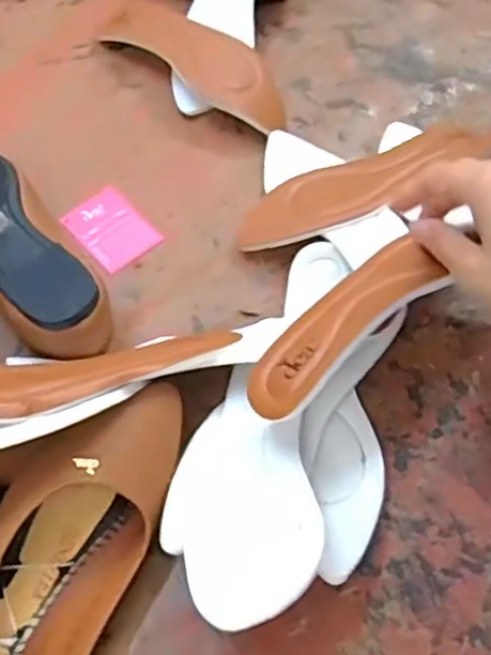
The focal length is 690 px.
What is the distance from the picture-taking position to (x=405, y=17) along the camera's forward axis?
0.67 metres

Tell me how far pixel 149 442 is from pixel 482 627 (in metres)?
0.23

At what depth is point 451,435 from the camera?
46.9 centimetres

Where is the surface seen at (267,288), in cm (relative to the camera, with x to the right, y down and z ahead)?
(1.8, -3.1, 53.0)

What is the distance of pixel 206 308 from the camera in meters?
0.53

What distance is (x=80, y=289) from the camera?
1.515 ft

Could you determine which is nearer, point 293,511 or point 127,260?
point 293,511

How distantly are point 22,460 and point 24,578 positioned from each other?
0.07 m

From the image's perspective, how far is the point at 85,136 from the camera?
24.62 inches

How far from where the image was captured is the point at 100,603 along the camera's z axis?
42.3 centimetres

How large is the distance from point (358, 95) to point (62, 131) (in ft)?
0.89

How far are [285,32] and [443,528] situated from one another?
0.47 m

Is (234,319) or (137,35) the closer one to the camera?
(234,319)

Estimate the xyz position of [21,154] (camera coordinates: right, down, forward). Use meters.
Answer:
(-0.198, -0.156, 0.620)

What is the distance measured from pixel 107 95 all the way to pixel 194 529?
0.42 metres

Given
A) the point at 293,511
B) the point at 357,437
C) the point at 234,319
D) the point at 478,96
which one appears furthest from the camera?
the point at 478,96

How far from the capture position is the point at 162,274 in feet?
1.78

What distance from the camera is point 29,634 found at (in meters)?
0.41

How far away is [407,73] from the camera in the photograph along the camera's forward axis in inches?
25.53

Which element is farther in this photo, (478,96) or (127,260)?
(478,96)

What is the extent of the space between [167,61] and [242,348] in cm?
30.6

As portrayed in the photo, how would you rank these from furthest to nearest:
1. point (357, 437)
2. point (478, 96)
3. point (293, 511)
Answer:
point (478, 96)
point (357, 437)
point (293, 511)

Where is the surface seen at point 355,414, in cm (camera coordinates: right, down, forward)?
(7.5, 5.8, 47.1)
